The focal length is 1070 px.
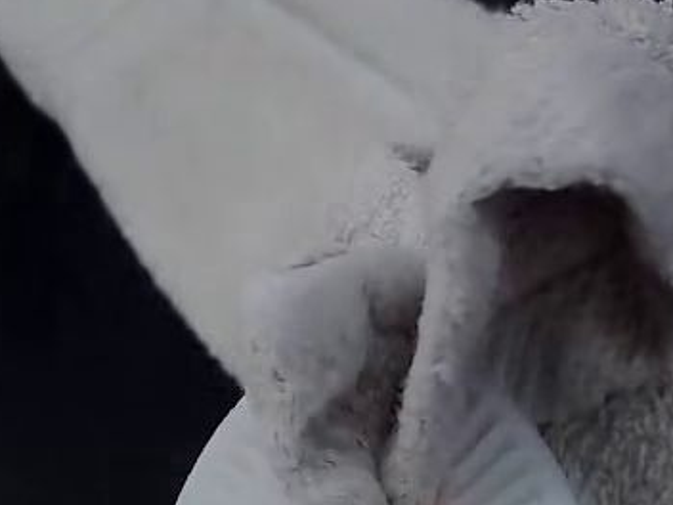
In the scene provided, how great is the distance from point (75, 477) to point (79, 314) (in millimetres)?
49

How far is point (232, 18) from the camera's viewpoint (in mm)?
285

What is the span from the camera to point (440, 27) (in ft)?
0.828

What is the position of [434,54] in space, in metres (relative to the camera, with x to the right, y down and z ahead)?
(0.023, -0.047, 0.248)

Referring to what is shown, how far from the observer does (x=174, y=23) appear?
0.968 feet

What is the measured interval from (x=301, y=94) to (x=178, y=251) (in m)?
0.050

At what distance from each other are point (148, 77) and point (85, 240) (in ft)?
0.169

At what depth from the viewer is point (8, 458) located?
28.4 cm

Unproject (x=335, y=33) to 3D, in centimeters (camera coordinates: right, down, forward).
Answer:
(0.0, -5.5, 26.5)

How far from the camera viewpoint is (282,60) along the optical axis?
269 millimetres

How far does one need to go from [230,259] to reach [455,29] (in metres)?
0.077

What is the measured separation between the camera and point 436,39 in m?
0.251

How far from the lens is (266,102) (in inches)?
10.49

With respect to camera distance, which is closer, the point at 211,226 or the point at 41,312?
the point at 211,226

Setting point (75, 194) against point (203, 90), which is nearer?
point (203, 90)

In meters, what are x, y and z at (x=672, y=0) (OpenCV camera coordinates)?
(0.078, -0.058, 0.232)

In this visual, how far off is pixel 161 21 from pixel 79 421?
4.57 inches

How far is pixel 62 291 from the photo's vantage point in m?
0.300

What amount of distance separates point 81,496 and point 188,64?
0.397 feet

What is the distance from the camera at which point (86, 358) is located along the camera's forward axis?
283mm

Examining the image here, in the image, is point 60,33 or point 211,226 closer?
point 211,226
